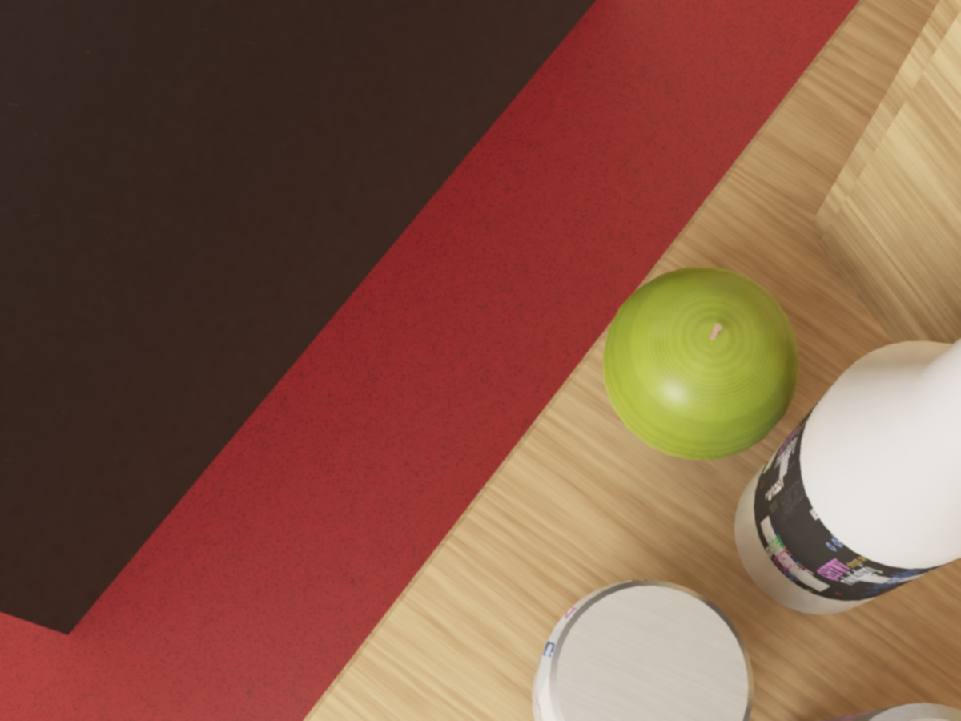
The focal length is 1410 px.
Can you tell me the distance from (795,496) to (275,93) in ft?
2.26

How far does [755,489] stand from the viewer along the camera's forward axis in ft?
1.57

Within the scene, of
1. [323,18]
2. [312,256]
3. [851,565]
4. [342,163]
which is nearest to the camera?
[851,565]

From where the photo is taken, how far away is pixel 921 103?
42.4cm

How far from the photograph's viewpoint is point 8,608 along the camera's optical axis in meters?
1.20

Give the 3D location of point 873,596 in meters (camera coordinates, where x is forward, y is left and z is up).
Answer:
(0.461, -0.129, -0.077)

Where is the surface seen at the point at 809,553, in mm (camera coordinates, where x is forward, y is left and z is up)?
(431, -101, -59)

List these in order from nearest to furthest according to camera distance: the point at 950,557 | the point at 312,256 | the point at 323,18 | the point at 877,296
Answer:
the point at 950,557 → the point at 877,296 → the point at 323,18 → the point at 312,256

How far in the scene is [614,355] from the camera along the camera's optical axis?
48.7 centimetres

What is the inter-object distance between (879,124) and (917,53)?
45 millimetres

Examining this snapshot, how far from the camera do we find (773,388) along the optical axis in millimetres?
475

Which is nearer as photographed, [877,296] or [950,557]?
[950,557]

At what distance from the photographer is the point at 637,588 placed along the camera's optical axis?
0.41m

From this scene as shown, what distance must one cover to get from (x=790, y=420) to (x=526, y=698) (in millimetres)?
143

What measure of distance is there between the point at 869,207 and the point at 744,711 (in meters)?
0.19

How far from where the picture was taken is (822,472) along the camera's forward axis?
38.1cm

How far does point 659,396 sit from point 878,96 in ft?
0.59

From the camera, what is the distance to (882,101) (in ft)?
1.48

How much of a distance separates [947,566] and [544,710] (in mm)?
176

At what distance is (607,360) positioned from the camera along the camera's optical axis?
49.4 centimetres

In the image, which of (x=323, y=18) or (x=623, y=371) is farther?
(x=323, y=18)

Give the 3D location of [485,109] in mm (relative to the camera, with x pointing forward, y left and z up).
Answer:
(1475, -5, 263)
